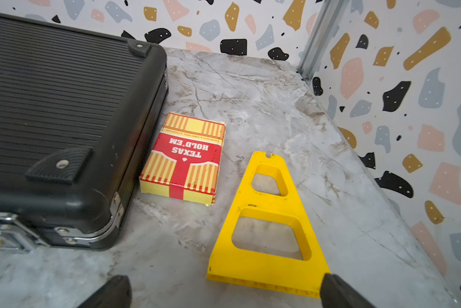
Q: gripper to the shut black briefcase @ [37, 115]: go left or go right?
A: left
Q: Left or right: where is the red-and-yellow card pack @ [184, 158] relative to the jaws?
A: left
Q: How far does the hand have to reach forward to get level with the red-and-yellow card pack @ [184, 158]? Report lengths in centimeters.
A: 11.5
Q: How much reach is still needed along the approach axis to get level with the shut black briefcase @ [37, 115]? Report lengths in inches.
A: 3.1
